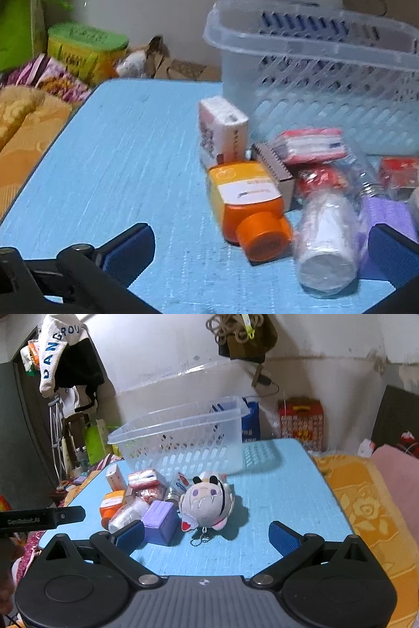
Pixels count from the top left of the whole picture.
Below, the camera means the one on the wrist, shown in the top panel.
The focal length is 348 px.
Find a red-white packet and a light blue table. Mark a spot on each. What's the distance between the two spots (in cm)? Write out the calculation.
Red-white packet: pixel (311, 144), depth ≈ 29.1 cm
Light blue table: pixel (120, 171), depth ≈ 32.1 cm
Offset across the image ≈ 18.2 cm
Depth offset = 32.1 − 29.1 = 3.0 cm
Distance = √(offset across the image² + depth offset²) = √(18.2² + 3.0²) = 18.4 cm
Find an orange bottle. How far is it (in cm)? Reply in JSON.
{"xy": [249, 203], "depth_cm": 24.8}
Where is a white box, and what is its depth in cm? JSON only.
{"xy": [223, 127], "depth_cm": 27.8}
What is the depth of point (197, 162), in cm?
34.9
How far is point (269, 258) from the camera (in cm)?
24.6
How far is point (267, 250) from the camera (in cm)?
24.1
